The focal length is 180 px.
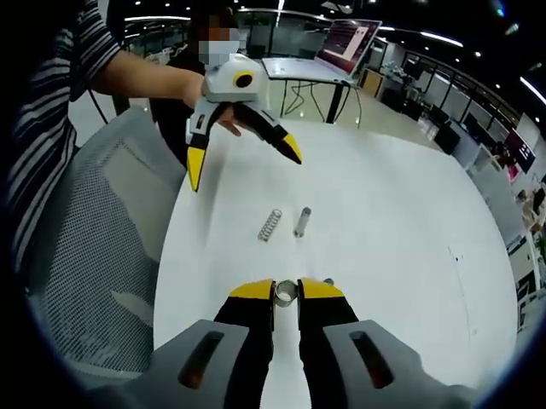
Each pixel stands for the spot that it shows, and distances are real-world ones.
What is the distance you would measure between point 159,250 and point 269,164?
0.878 feet

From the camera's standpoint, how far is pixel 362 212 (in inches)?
12.31

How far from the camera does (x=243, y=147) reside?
397mm

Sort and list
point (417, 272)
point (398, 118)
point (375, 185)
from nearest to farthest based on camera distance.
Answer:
point (417, 272) < point (375, 185) < point (398, 118)

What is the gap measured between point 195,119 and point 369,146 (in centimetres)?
47.9

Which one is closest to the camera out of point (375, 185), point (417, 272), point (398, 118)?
point (417, 272)

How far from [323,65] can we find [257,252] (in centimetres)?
71.5

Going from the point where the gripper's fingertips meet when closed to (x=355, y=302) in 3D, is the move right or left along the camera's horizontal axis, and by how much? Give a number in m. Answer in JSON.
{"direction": "right", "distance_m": 0.100}

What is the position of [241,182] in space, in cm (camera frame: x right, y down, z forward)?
(-7.0, -3.6, 32.5)

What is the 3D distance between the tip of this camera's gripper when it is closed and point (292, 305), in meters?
0.104

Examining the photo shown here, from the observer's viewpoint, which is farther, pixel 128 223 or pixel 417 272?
pixel 417 272

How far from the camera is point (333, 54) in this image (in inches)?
18.90

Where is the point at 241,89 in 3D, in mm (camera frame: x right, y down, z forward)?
(-52, -150, 202)

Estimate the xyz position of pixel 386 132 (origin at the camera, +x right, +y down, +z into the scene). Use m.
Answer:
(1.773, -1.159, 2.464)

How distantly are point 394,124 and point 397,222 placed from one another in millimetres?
3599

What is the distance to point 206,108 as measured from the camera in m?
0.202

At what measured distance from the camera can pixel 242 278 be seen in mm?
218

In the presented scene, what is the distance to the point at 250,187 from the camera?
32.0cm

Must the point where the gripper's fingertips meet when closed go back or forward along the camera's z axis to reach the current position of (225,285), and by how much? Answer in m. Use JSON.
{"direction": "forward", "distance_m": 0.083}

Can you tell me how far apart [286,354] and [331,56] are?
0.826 m

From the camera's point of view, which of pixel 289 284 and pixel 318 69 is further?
pixel 318 69

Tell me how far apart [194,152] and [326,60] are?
662 millimetres

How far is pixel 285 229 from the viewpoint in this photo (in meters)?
0.274

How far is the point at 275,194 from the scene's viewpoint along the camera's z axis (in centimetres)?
31.6

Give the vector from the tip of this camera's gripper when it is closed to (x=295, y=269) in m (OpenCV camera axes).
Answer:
(0.017, 0.031, 0.109)

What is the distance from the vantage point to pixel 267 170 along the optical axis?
354mm

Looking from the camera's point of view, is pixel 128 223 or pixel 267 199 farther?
pixel 267 199
